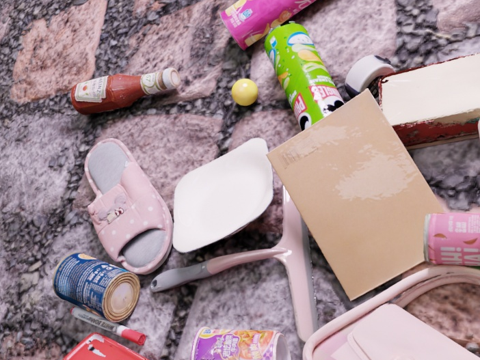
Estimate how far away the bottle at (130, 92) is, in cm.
106.9
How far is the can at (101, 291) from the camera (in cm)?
91.6
